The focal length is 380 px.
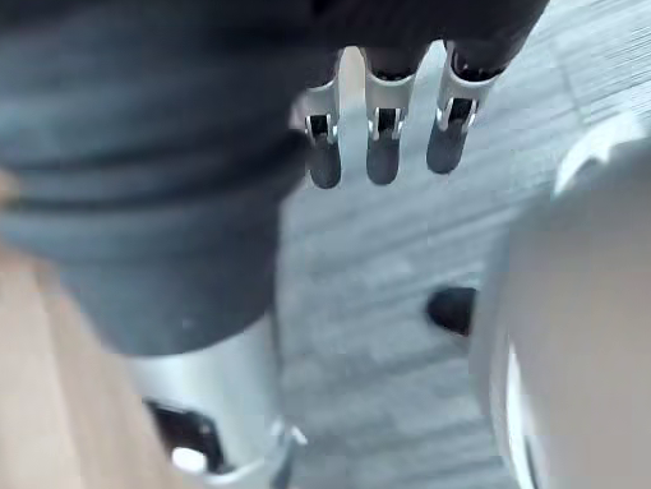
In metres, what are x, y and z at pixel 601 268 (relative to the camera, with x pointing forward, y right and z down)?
(0.139, 0.102, 0.009)

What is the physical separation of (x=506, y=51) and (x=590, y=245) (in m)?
0.086

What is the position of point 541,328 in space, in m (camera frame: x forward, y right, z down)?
(0.159, 0.092, 0.036)

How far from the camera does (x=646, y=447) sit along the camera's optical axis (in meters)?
0.121

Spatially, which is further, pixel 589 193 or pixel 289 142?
pixel 589 193

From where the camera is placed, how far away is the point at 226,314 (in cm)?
6.1

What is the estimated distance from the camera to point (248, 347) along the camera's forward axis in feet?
0.219

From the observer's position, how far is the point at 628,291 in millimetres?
130

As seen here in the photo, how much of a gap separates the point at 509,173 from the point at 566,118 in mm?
103

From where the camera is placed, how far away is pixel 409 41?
6.8 cm

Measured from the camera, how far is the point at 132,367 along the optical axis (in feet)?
0.244

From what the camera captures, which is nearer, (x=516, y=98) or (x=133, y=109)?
(x=133, y=109)

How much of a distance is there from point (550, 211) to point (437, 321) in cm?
42.7

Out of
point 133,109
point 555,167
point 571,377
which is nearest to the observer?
point 133,109

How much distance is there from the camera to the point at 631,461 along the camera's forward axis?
126mm

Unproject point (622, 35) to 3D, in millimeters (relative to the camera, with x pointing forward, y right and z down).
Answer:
(534, 410, -289)

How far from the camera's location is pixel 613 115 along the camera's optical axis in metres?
0.528

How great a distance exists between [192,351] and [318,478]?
2.110 ft

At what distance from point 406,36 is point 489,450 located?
24.14 inches

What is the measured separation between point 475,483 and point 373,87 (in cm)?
59.5

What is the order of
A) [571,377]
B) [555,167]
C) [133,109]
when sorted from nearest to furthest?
[133,109] < [571,377] < [555,167]

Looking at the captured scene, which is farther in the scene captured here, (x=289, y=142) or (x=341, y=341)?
(x=341, y=341)

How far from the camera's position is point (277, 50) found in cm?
5.2
